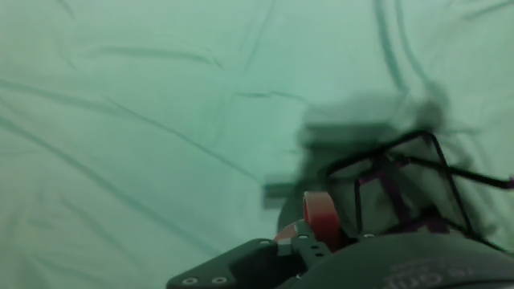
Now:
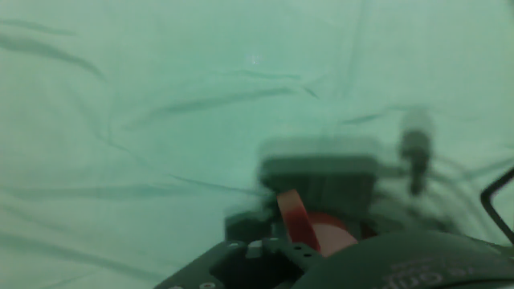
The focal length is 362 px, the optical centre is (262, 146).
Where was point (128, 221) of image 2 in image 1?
[72, 123]
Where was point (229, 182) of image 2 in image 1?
[148, 114]
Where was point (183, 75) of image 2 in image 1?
[130, 27]
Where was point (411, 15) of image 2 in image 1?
[304, 27]
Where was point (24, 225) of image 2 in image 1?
[0, 106]
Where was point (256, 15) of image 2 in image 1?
out of view
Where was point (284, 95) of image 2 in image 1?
[200, 61]
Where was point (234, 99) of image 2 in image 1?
[163, 55]
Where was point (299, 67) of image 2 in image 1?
[215, 44]
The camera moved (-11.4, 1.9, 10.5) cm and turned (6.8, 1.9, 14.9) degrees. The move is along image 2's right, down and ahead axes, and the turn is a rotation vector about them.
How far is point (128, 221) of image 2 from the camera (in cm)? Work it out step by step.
In image 1: (72, 123)
Lens distortion: small
With the camera's turn undone = (72, 123) rotated by (-6.8, -1.9, -14.9) degrees = (61, 218)
Shift in x = 61 − 128 = -67 px
Pixels from centre = 61 − 262 = -201 px
Depth = (focal length × move right − pixels from centre × move ahead) / shift = (362 × (-11.4) − (-201) × 10.5) / (-67) = (-4126.8 − (-2110.5)) / (-67) = -2016.3 / (-67) = 30.1 cm
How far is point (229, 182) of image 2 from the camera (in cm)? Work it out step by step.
In image 1: (148, 114)
Lens distortion: small
With the camera's turn undone = (148, 114) rotated by (-6.8, -1.9, -14.9) degrees = (136, 189)
Shift in x = 136 − 229 = -93 px
Pixels from centre = 136 − 262 = -126 px
Depth = (focal length × move right − pixels from centre × move ahead) / shift = (362 × (-11.4) − (-126) × 10.5) / (-93) = (-4126.8 − (-1323)) / (-93) = -2803.8 / (-93) = 30.1 cm
